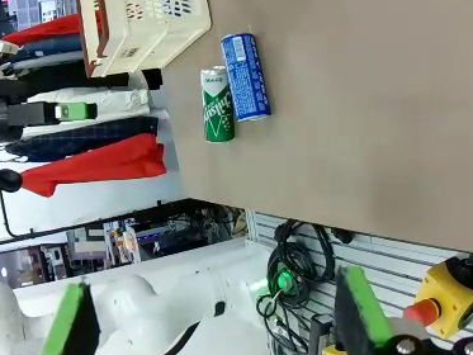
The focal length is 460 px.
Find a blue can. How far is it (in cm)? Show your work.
Pixel: (246, 79)
Edge pixels: (237, 35), (254, 119)
Apparent size = sqrt((254 - 237)^2 + (119 - 35)^2) = 86 px
Real size: about 13.1 cm
Distance from the camera = focal length * real size / apparent size = 460 * 13.1 / 86 = 70.1 cm
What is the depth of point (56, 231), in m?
2.59
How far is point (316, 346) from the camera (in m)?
0.88
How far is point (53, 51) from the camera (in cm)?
208.2
